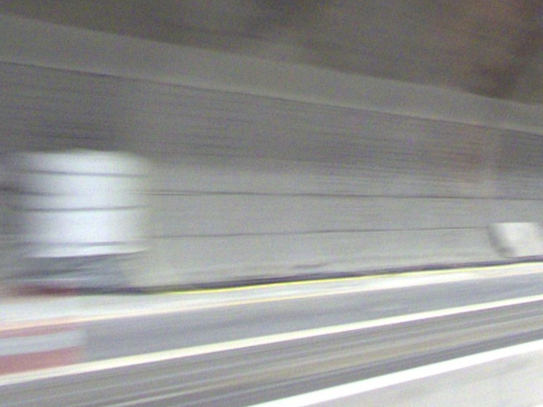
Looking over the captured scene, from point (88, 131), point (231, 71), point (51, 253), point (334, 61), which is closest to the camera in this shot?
point (51, 253)

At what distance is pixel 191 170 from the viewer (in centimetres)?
1221

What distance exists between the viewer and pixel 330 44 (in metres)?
13.4

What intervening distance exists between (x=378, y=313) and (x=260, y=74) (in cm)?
486

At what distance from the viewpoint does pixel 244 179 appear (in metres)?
13.0

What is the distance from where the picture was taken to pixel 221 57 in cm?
1198

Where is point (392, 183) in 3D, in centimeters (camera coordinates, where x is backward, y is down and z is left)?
(-1577, -40, -252)

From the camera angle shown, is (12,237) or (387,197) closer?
(12,237)

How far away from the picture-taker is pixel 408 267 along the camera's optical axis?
1431 cm

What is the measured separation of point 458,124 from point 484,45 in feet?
6.00

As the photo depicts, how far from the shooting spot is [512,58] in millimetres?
16925

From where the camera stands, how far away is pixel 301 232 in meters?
13.8

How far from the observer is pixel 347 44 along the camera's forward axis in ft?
44.7

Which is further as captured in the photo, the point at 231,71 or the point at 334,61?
the point at 334,61

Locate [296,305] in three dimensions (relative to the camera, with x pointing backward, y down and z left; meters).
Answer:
(-10.31, 1.35, -0.34)

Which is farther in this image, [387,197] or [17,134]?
[387,197]

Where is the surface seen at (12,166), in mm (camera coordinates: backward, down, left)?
(-10143, -495, 3578)

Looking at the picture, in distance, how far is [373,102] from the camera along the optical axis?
48.5 ft

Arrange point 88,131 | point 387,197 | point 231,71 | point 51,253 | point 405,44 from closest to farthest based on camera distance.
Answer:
point 51,253, point 88,131, point 231,71, point 405,44, point 387,197

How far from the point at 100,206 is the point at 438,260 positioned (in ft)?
25.7

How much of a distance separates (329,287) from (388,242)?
3.66 meters

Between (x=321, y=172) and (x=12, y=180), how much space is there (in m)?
6.17

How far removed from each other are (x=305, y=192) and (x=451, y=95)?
4.47m
